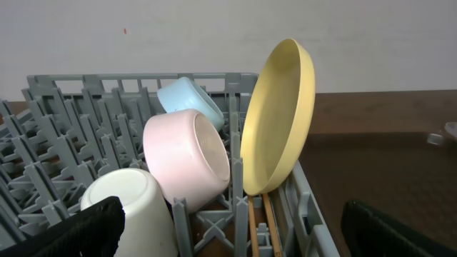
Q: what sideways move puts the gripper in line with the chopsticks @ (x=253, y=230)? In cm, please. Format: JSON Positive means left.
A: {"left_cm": -2.6}
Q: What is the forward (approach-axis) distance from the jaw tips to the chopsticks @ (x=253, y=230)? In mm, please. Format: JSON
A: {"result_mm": 108}
